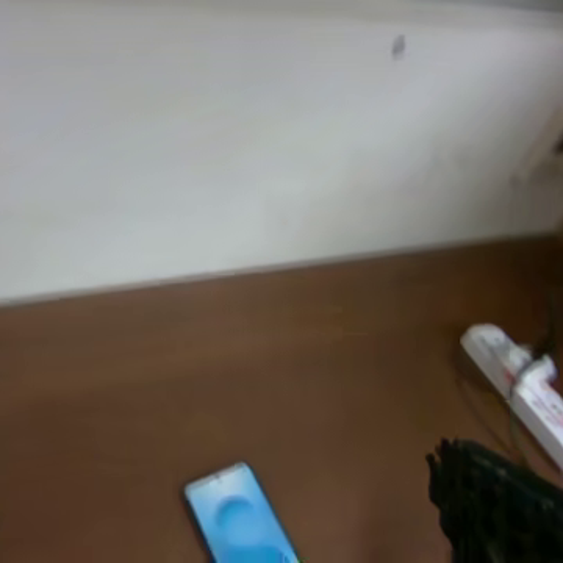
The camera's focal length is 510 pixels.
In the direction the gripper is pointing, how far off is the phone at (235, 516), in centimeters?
About 26.9 cm
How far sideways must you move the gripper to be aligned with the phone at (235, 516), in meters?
Right by 0.024 m
